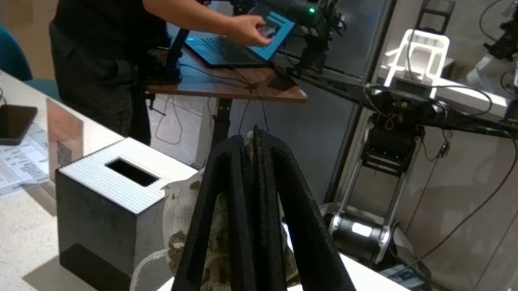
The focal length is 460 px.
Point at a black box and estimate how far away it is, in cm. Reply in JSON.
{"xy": [112, 226], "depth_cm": 54.4}
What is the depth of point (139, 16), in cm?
130.6
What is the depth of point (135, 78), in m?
1.378
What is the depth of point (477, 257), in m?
1.630
